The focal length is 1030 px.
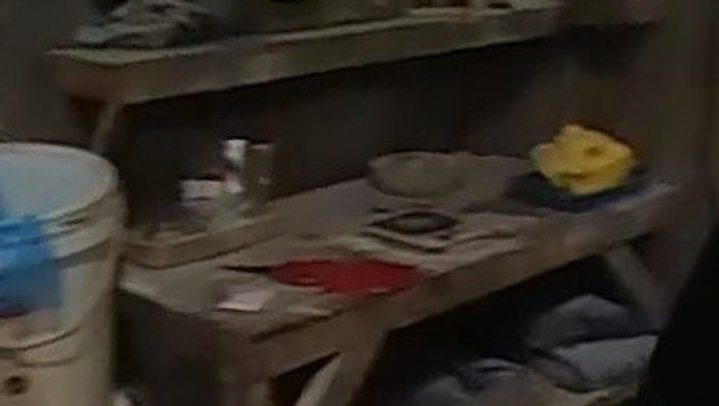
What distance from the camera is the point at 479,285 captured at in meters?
1.643

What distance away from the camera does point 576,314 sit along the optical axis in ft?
6.267

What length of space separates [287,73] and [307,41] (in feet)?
0.194

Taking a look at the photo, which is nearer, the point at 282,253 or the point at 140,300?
the point at 140,300

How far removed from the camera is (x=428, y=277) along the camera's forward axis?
5.169ft

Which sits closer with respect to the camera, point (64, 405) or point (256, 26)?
point (64, 405)

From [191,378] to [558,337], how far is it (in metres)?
0.726

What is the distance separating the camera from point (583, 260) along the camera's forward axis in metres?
1.795

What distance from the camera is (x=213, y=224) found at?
5.448ft

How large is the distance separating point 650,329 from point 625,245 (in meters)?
0.272

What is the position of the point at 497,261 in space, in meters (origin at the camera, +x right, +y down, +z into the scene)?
(0.220, 0.094, 1.654)

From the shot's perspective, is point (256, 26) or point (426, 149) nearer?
point (256, 26)

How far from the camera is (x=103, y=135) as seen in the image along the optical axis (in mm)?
1495

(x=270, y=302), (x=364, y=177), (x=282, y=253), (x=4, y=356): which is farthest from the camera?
(x=364, y=177)

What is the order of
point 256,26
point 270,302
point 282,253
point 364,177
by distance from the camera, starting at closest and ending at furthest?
point 270,302, point 282,253, point 256,26, point 364,177

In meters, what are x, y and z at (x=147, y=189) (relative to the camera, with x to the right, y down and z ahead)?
(-0.338, -0.021, 1.620)

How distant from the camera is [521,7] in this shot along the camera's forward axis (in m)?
2.023

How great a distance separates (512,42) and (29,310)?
112.2 centimetres

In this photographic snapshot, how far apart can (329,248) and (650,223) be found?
66.2 cm

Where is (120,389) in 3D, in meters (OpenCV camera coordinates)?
(-0.377, 0.295, 1.607)

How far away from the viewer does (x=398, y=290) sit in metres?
1.534

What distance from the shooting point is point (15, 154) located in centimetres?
144.4

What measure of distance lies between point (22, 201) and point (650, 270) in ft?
3.697
